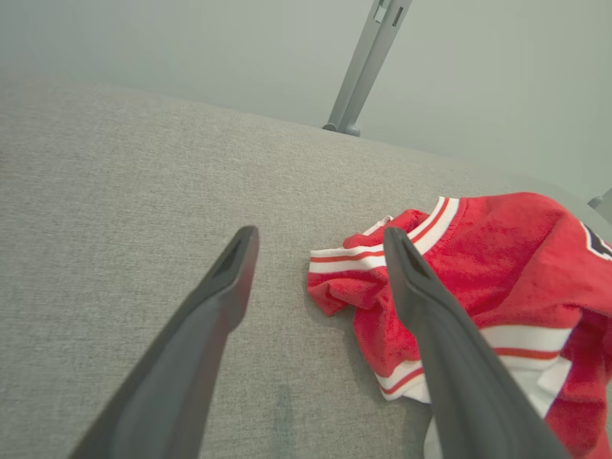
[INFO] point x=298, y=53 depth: 51.3 cm
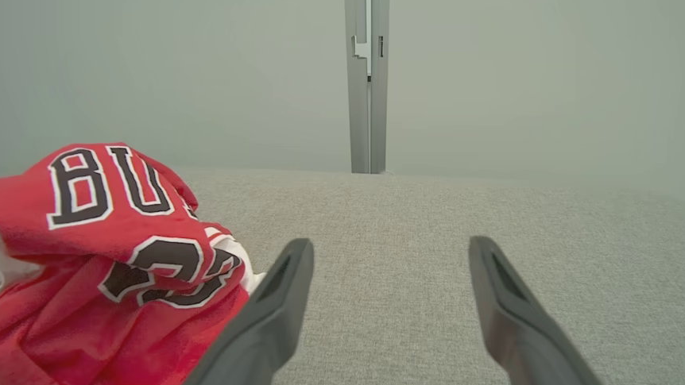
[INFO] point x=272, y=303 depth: 8.5 cm
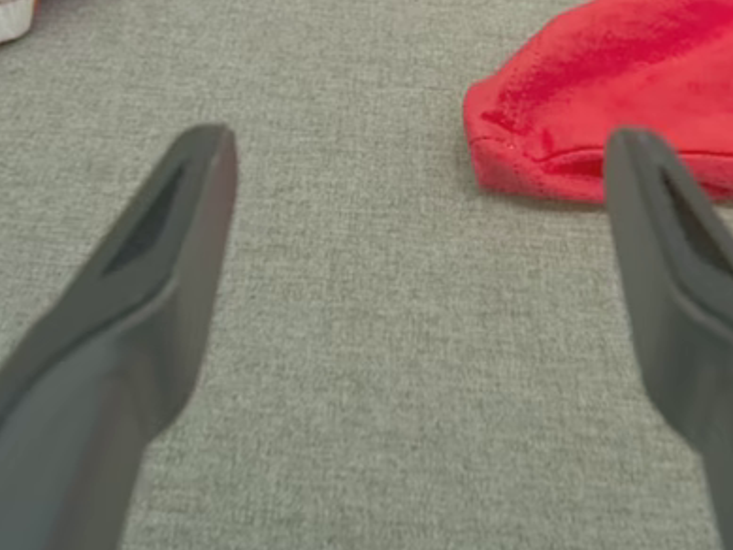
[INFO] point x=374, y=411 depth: 20.1 cm
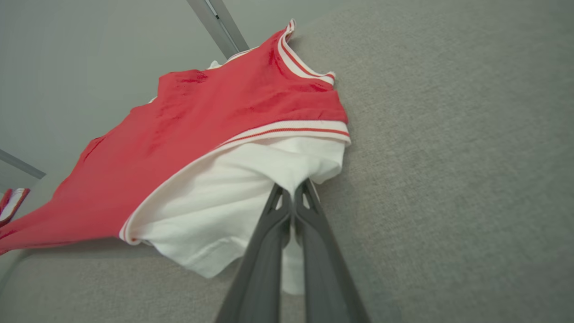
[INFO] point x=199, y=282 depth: 14.5 cm
